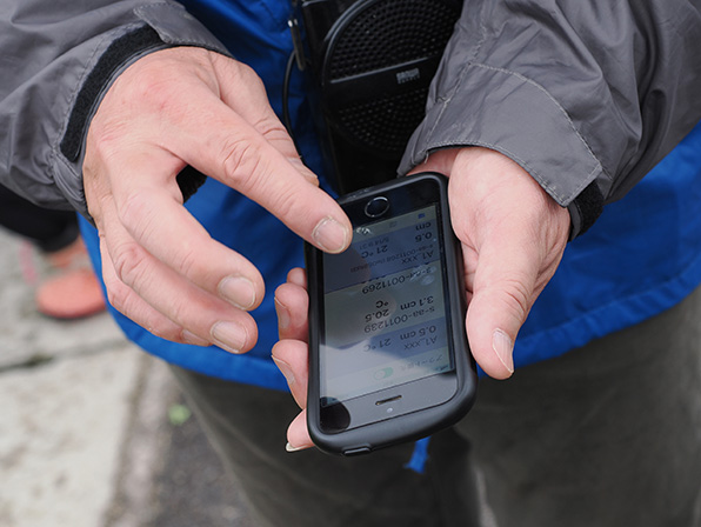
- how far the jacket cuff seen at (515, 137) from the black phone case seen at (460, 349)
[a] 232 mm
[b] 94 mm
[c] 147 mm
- b
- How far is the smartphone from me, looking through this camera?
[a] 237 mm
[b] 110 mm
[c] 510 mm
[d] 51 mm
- c
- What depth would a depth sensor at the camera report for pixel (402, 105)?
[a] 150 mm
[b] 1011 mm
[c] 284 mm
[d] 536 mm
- d
